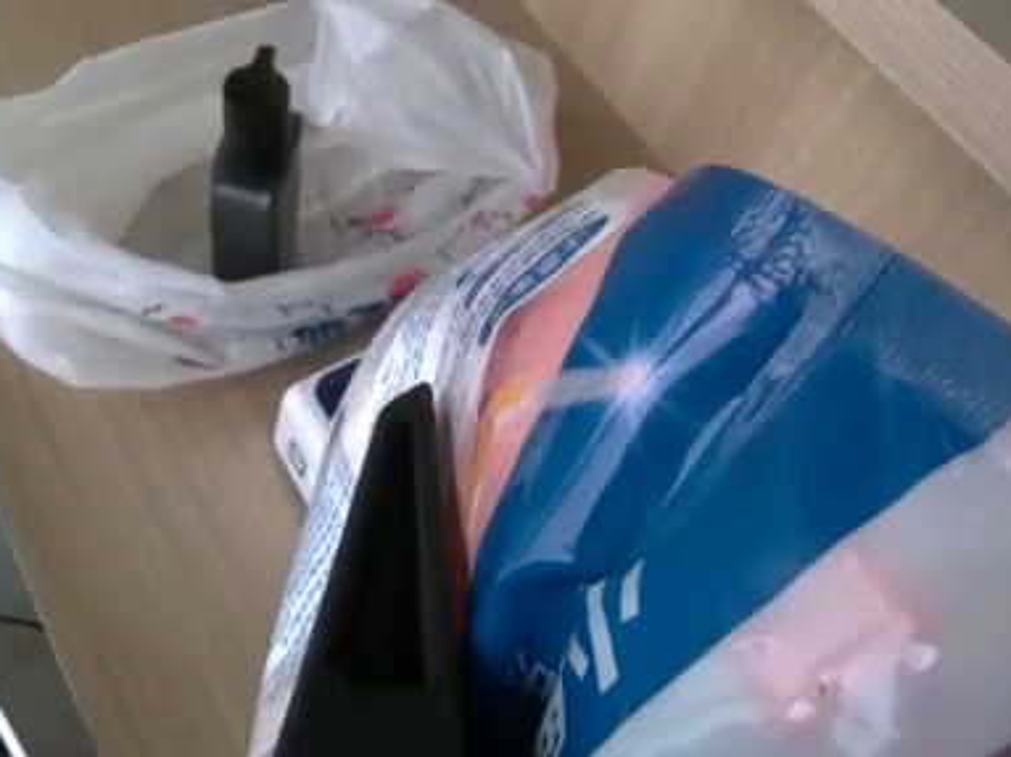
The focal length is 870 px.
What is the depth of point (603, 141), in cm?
58.8
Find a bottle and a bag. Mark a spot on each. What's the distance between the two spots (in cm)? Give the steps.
Bottle: pixel (254, 167), depth ≈ 41.3 cm
Bag: pixel (442, 88), depth ≈ 49.0 cm
Gap across the image ≈ 11.9 cm
Depth gap = 49.0 − 41.3 = 7.7 cm
Distance = √(gap across the image² + depth gap²) = √(11.9² + 7.7²) = 14.2 cm
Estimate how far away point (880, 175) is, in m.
0.44
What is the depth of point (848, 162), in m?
0.45
